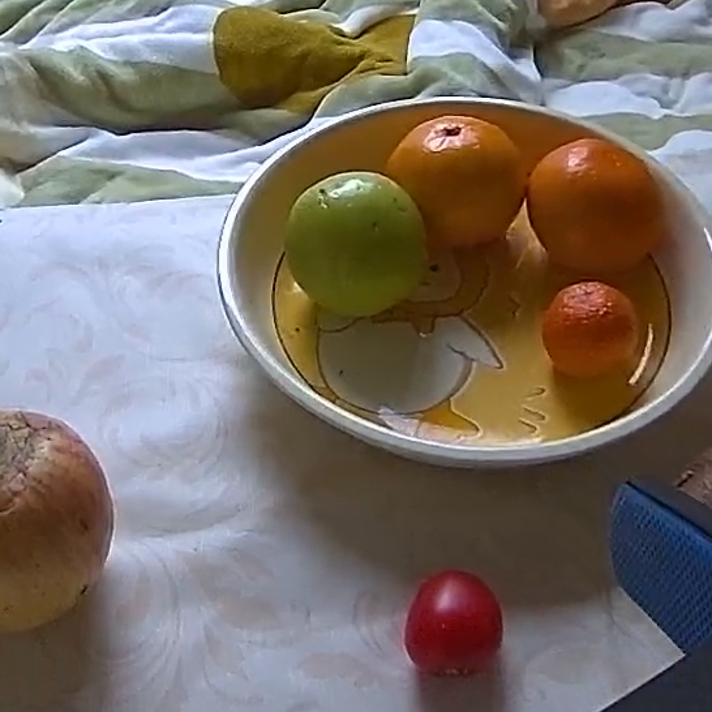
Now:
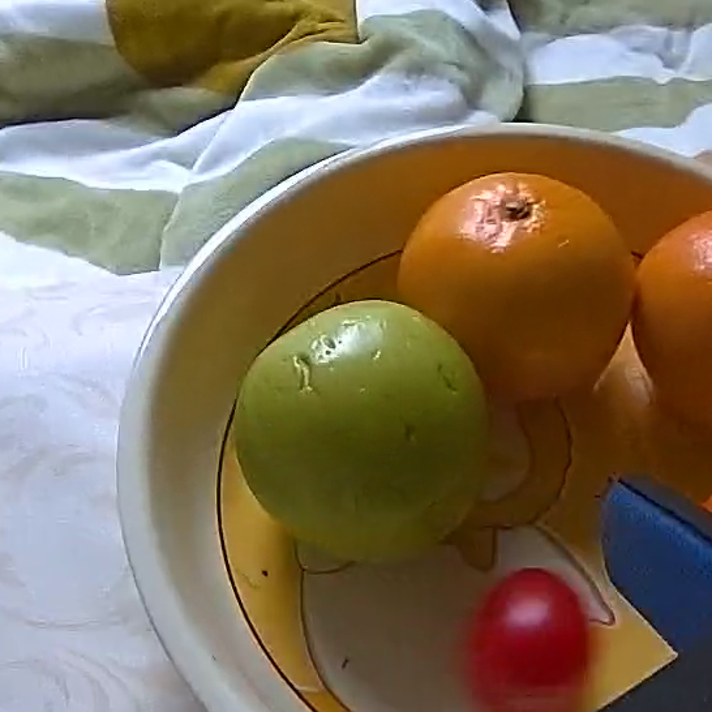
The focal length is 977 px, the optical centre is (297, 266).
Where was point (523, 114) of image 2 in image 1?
hidden
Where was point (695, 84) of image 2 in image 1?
[682, 118]
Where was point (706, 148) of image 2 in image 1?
[675, 161]
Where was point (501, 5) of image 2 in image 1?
[526, 55]
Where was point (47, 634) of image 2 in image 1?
[165, 363]
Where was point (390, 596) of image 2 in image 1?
[369, 346]
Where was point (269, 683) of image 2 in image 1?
[293, 372]
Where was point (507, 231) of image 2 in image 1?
[444, 142]
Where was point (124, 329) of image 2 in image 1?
[223, 214]
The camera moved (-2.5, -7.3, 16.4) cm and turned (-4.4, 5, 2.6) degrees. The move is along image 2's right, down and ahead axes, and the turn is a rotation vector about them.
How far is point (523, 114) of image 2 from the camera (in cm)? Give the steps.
In image 1: hidden, so can't triangulate
Depth: about 61.9 cm
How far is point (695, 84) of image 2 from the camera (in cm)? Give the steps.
In image 1: (682, 118)
Lens distortion: too large to triangulate
Depth: about 62.8 cm
